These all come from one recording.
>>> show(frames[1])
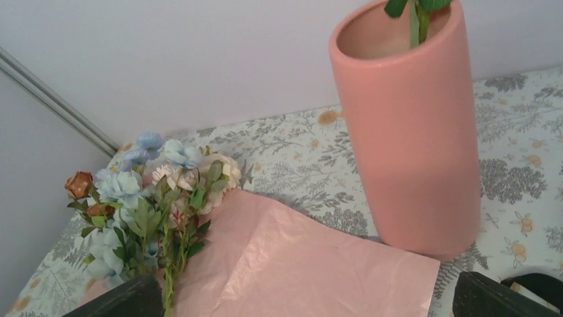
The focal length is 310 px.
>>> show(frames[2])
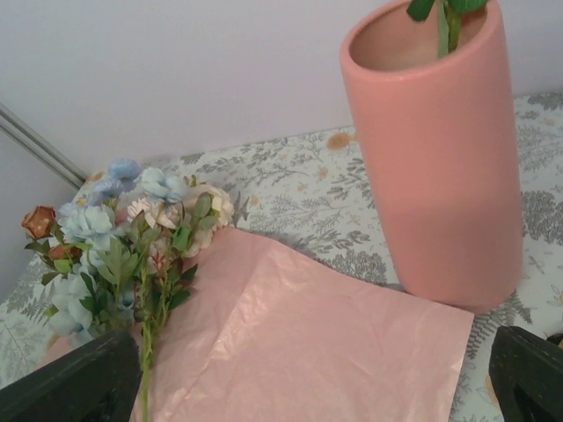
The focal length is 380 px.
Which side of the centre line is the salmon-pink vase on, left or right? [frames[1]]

right

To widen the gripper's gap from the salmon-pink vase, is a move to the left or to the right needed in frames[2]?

left

